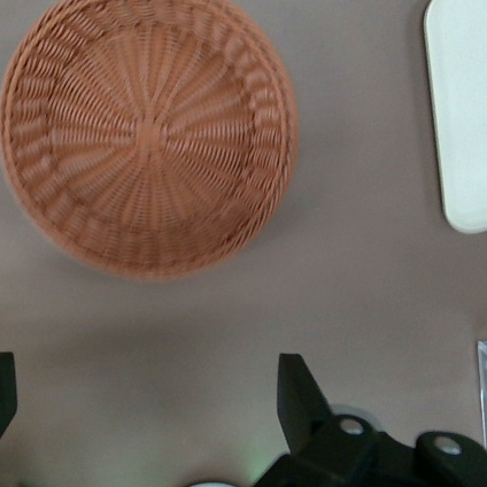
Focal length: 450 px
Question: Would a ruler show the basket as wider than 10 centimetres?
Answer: Yes

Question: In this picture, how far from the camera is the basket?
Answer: 47.3 centimetres or so.

